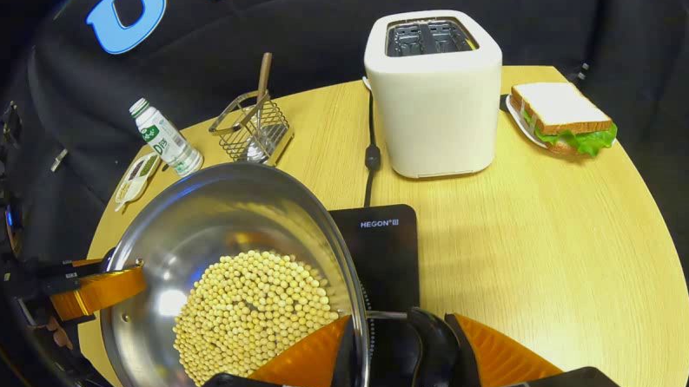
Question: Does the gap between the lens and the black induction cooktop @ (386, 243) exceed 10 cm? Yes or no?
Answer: Yes.

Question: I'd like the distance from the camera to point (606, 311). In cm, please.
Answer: The depth is 14.5 cm.

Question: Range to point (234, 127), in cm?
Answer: About 36.8 cm.

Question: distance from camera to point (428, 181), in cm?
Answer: About 31.8 cm from the camera.

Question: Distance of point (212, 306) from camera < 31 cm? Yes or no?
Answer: Yes.

